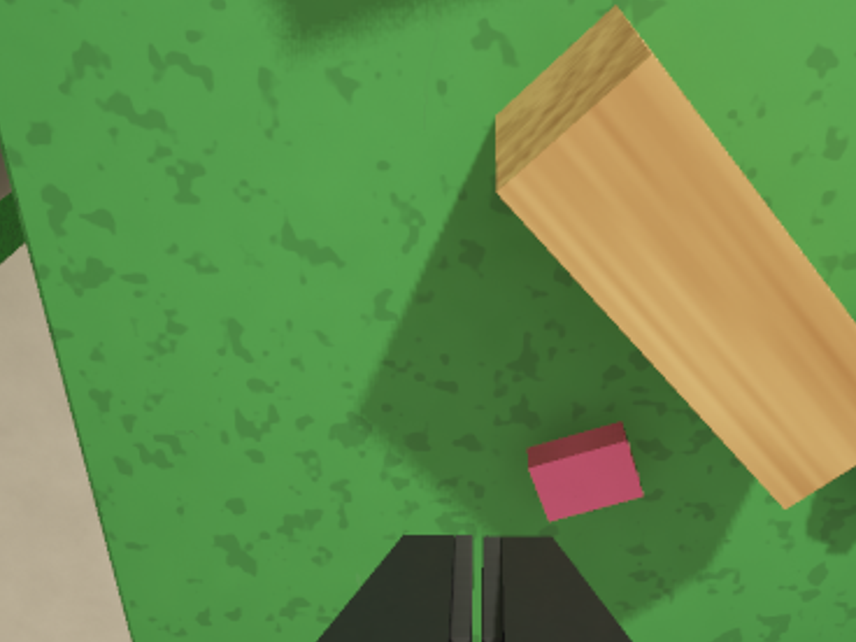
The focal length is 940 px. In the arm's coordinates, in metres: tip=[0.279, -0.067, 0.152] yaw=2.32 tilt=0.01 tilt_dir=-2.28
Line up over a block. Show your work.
Block: pixel (694, 264)
Spot straight below the gripper: (484, 216)
Offset right in the picture ≈ 0.038 m
Offset up in the picture ≈ 0.010 m, ignoring height (the point only appears below the landing spot because of the viewpoint)
Picture right, in the arm's axes = (cos(yaw), sin(yaw)) = (cos(2.32), sin(2.32)) = (-0.681, 0.732)
Picture up, in the arm's axes = (-sin(yaw), cos(yaw)) = (-0.732, -0.681)
Move = offset right · picture right + offset up · picture up = 0.038 · (-0.681, 0.732) + 0.010 · (-0.732, -0.681) = (-0.033, 0.021) m
Target = tip + move = (0.279, -0.067) + (-0.033, 0.021) = (0.246, -0.046) m
Length of the move = √((-0.033)² + 0.021²) = 0.039 m
Already lined up (within 0.02 m)? 0.039 ≥ 0.02, so no
